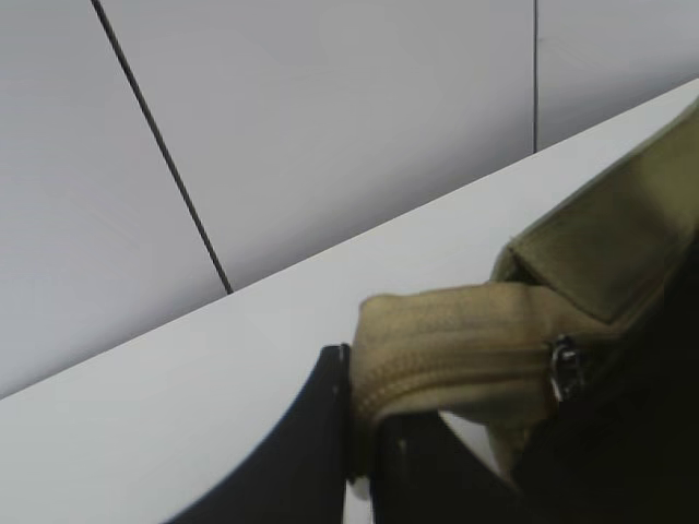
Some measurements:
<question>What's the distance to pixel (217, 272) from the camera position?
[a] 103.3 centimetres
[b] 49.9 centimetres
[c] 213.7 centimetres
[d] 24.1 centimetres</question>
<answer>[b] 49.9 centimetres</answer>
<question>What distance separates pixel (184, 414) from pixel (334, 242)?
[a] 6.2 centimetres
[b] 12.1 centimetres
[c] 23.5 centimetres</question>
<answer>[c] 23.5 centimetres</answer>
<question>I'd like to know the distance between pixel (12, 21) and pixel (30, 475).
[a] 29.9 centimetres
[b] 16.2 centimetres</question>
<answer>[a] 29.9 centimetres</answer>
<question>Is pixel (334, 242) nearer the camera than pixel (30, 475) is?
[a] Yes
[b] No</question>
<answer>[b] No</answer>
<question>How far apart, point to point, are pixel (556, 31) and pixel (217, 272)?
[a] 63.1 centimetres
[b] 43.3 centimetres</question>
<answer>[b] 43.3 centimetres</answer>
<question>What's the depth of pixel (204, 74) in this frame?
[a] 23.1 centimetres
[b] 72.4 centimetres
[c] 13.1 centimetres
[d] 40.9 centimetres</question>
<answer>[d] 40.9 centimetres</answer>
